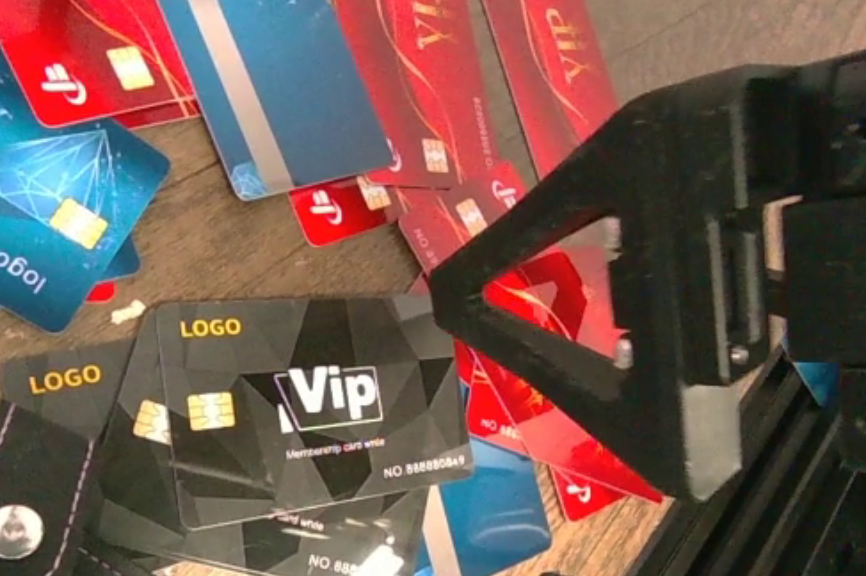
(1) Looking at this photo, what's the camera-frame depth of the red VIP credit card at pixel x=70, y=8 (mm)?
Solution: 169
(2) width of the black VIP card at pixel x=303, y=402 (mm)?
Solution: 53
